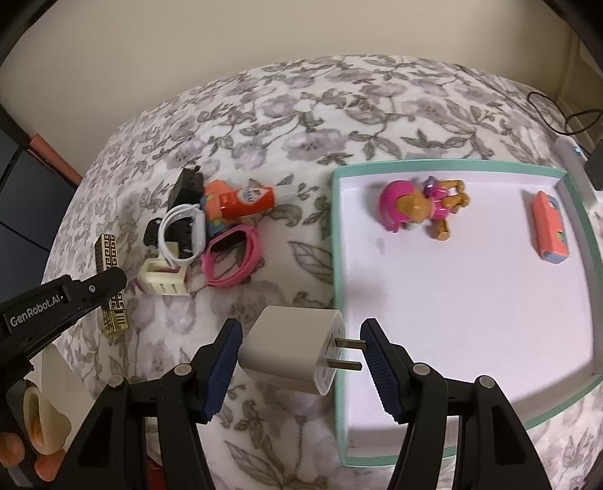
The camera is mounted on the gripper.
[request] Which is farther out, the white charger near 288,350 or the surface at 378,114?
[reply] The surface at 378,114.
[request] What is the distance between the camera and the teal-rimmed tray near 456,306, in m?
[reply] Roughly 0.153 m.
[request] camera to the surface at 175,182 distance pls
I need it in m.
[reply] Roughly 0.308 m.
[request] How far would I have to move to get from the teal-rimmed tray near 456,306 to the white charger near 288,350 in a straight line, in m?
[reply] Roughly 0.138 m.
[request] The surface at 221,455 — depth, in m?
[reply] Roughly 0.142 m.
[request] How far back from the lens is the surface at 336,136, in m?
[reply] Roughly 0.257 m.
